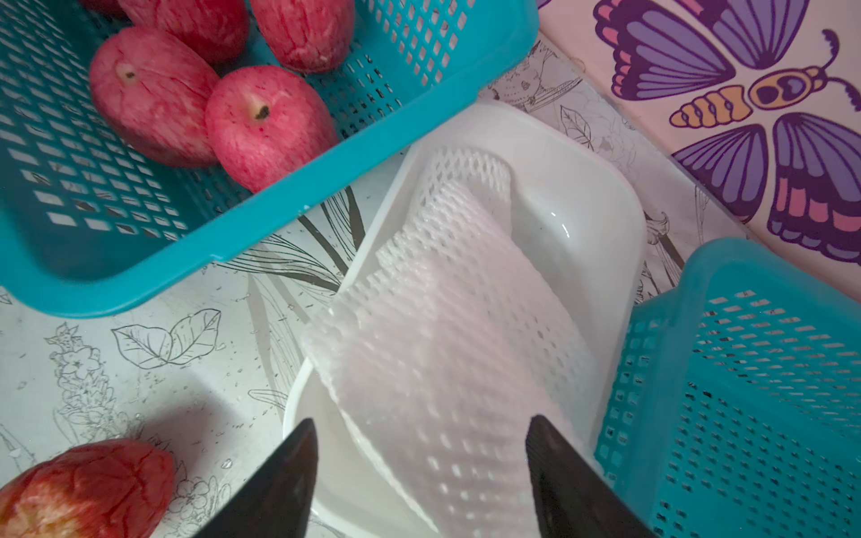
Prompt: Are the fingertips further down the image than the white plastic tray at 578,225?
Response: yes

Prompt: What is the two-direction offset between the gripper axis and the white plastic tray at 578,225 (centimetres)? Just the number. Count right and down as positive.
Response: 12, -1

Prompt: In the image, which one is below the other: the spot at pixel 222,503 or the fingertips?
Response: the spot at pixel 222,503

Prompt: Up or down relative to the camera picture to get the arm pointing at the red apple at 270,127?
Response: up

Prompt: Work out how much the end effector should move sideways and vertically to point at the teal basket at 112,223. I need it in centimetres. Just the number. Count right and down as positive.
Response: -16, -4

